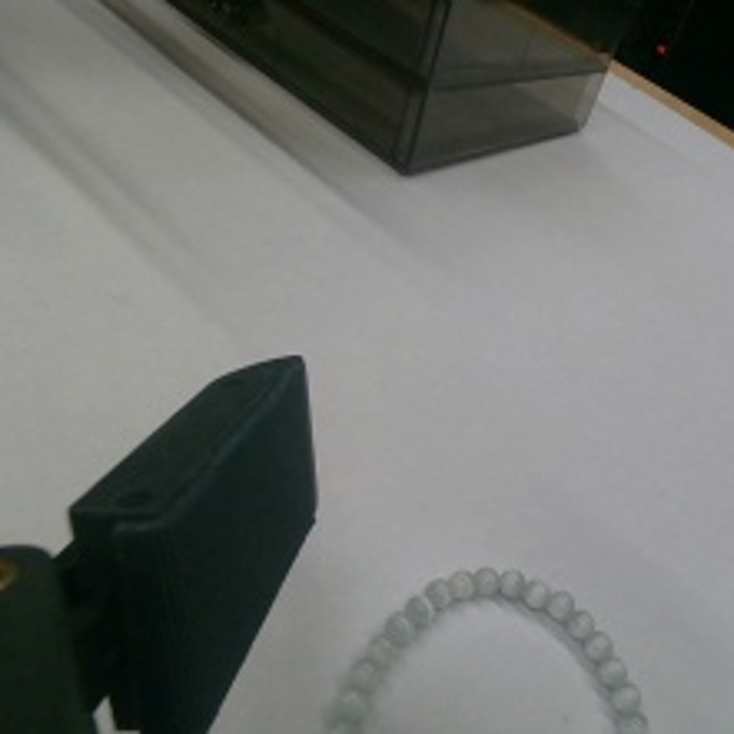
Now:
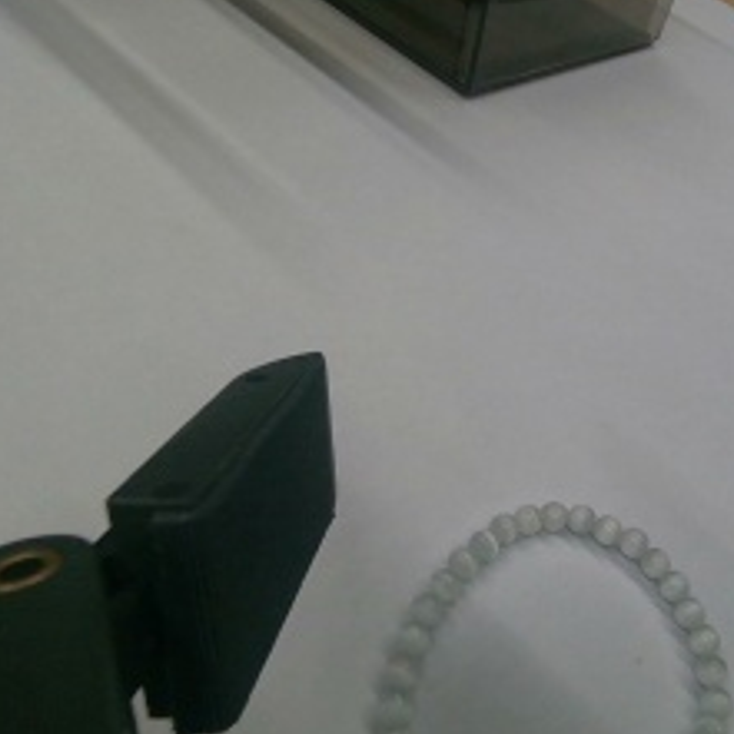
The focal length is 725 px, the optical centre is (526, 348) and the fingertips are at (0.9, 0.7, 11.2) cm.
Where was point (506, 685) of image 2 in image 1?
out of view
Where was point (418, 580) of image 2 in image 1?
[357, 645]
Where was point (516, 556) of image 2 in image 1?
[450, 620]
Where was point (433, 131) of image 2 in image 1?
[373, 206]
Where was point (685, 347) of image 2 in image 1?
[610, 416]
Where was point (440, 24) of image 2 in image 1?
[382, 109]
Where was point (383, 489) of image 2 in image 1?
[321, 556]
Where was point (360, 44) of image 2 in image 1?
[305, 123]
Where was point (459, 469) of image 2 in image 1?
[397, 536]
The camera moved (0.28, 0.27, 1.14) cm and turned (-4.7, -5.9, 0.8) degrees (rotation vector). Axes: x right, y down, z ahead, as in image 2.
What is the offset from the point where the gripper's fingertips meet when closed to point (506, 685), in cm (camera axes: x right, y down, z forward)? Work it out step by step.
In image 1: out of view, so can't triangulate
Estimated depth ~ 12.3 cm
Right of the camera = (x - centre x) * depth / focal length = (506 - 526) * 12.3 / 725 = -0.3 cm
Down from the camera = (y - centre y) * depth / focal length = (685 - 348) * 12.3 / 725 = 5.7 cm
Offset = (right, down, depth) - fingertips = (-0.3, 5.7, 12.3) - (0.9, 0.7, 11.2) = (-1.2, 5.0, 1.1) cm
Would the fingertips close on that exact spot? no
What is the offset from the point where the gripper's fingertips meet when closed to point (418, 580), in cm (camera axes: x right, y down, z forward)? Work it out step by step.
In image 1: (357, 645)
Lens distortion: small
With the camera's turn undone = (357, 645) rotated by (4.7, 5.9, -0.8) degrees = (441, 575)
Shift in x = 441 - 418 = 23 px
Pixels from centre = 441 - 526 = -85 px
Depth = (focal length * move right - pixels from centre * move ahead) / shift = (725 * 0.28 - (-85) * 1.14) / 23 = (203 - (-96.9)) / 23 = 299.9 / 23 = 13.0 cm
Right of the camera = (x - centre x) * depth / focal length = (418 - 526) * 13.0 / 725 = -1.9 cm
Down from the camera = (y - centre y) * depth / focal length = (580 - 348) * 13.0 / 725 = 4.2 cm
Offset = (right, down, depth) - fingertips = (-1.9, 4.2, 13.0) - (0.9, 0.7, 11.2) = (-2.8, 3.5, 1.8) cm
Would the fingertips close on that exact spot? no
